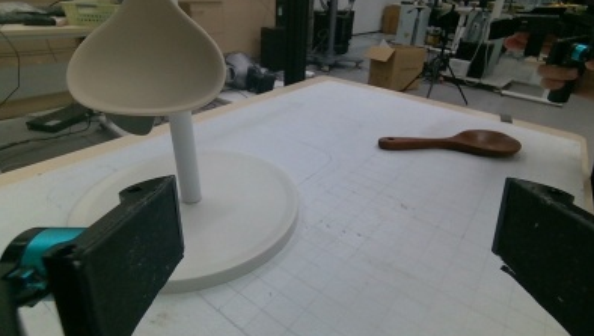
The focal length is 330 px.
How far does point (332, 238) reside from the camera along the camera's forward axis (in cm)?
29.8

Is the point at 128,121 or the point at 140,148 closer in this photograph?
the point at 128,121

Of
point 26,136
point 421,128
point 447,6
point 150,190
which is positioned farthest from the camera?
point 447,6

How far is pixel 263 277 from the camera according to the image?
0.254 m

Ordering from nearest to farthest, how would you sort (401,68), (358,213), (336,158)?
(358,213), (336,158), (401,68)

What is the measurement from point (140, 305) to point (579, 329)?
0.090 m

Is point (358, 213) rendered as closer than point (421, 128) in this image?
Yes

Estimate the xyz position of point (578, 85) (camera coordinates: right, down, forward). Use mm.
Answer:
(354, -104, 401)

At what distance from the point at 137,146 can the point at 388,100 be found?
47.7cm

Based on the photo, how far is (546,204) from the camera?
7.1cm

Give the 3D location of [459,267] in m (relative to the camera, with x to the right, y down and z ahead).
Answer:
(0.137, 0.084, 0.272)

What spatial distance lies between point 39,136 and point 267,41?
211.4cm

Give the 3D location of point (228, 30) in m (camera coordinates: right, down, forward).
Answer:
(-0.648, -1.299, 3.118)

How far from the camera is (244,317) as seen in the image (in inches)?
8.84

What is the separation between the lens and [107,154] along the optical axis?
41.7 centimetres

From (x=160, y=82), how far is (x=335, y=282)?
0.188m

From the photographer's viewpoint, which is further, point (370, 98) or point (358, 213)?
point (370, 98)

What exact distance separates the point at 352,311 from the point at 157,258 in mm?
187

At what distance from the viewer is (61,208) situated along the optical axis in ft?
1.048

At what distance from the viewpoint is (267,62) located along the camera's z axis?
3.374m

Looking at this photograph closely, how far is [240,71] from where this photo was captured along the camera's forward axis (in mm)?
2575

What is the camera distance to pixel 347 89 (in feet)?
2.372

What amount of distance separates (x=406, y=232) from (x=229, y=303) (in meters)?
0.173
